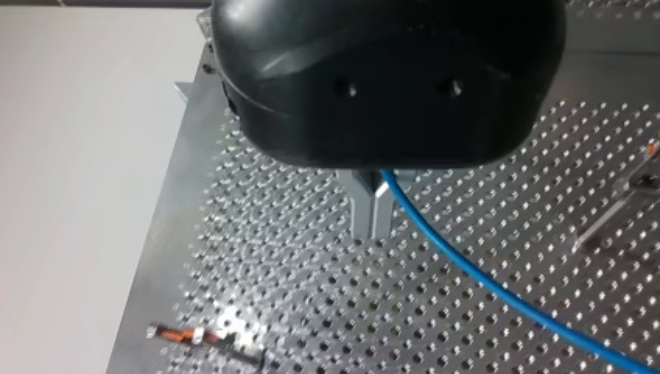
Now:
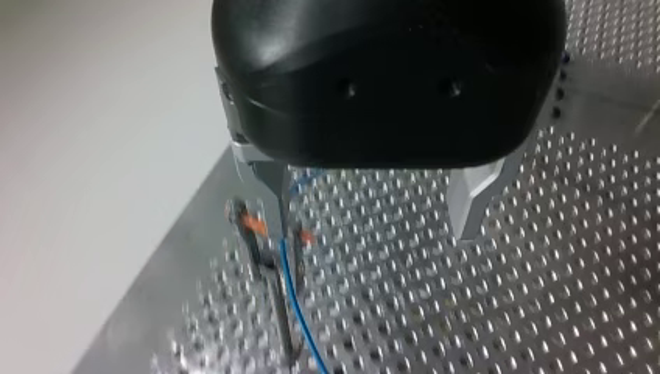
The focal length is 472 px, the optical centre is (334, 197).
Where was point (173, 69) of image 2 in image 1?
[89, 126]
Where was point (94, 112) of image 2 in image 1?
[32, 193]
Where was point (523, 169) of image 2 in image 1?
hidden
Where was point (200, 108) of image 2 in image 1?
[124, 160]
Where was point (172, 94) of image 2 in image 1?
[95, 153]
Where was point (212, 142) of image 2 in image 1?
[145, 193]
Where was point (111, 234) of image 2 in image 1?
[84, 306]
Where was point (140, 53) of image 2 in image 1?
[54, 117]
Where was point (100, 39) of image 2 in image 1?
[13, 113]
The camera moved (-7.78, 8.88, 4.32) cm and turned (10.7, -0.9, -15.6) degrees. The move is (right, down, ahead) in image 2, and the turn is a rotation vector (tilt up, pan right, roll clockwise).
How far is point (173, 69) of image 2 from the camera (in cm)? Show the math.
Same point in image 1: (89, 126)
Lens distortion: small
Without the rotation = (89, 126) rotated by (-10.7, 0.9, 15.6) degrees = (119, 154)
Parallax in y = 154 - 69 = 85 px
Pixels from centre = 154 - 197 = -43 px
Depth = (focal length * move down - pixels from centre * move ahead) / parallax = (472 * 8.88 - (-43) * 4.32) / 85 = (4191.36 - (-185.76)) / 85 = 4377.12 / 85 = 51.5 cm
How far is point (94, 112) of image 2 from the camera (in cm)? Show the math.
Same point in image 1: (32, 193)
Lens distortion: small
Without the rotation = (32, 193) rotated by (-10.7, 0.9, 15.6) degrees = (43, 200)
Parallax in y = 200 - 112 = 88 px
Pixels from centre = 200 - 197 = 3 px
Depth = (focal length * move down - pixels from centre * move ahead) / parallax = (472 * 8.88 - 3 * 4.32) / 88 = (4191.36 - 12.96) / 88 = 4178.4 / 88 = 47.5 cm
